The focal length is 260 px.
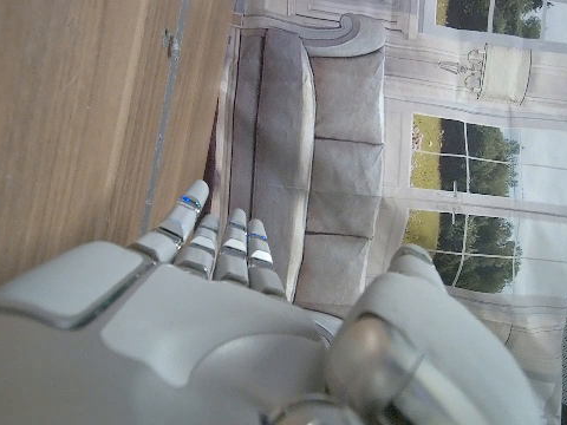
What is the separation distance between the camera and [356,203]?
558mm

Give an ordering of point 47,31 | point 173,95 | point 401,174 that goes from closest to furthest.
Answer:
point 47,31 → point 173,95 → point 401,174

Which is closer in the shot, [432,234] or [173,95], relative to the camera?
[173,95]

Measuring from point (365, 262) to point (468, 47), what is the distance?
1.630ft

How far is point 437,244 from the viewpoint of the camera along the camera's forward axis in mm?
558

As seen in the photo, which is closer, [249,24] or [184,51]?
[184,51]

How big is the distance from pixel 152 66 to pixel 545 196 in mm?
785

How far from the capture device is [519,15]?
0.602 m

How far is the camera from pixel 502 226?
572 mm

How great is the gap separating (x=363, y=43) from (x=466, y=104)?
26.2cm

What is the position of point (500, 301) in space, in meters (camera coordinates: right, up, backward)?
(0.472, -0.181, -0.571)

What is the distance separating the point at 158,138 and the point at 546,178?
2.562 ft

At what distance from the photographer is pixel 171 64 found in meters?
0.277

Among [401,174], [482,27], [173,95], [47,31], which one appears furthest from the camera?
[482,27]

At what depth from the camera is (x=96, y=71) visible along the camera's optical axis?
162mm

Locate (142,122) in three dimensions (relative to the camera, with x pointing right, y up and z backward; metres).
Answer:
(-0.126, 0.074, -0.235)

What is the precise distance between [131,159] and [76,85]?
0.276 feet

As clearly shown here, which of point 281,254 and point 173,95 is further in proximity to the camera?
point 281,254

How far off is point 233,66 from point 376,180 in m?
0.369

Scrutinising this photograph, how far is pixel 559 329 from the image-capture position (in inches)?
23.80

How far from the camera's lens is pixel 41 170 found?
13.4 cm

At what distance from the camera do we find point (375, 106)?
22.18 inches

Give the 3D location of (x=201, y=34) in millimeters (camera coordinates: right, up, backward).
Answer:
(-112, 224, -364)
